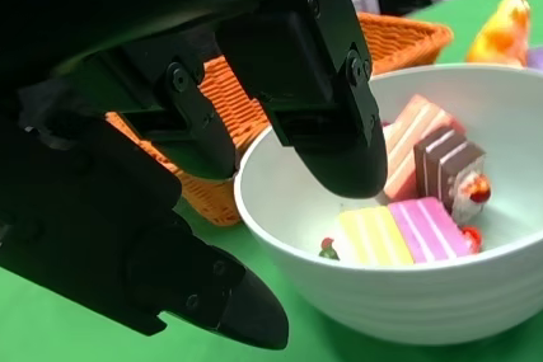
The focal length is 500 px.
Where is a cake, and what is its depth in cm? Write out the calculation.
Location: (450, 161)
Opposite edges: (416, 145), (487, 198)
Apparent size = sqrt((487 - 416)**2 + (198 - 145)**2) = 89 px
Actual size ~ 5.1 cm
Distance from the camera = focal length * actual size / apparent size = 500 * 5.1 / 89 = 28.7 cm
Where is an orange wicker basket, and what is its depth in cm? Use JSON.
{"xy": [393, 40], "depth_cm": 49.9}
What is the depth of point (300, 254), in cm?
19.9
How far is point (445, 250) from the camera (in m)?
0.27
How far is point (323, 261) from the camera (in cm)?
19.1
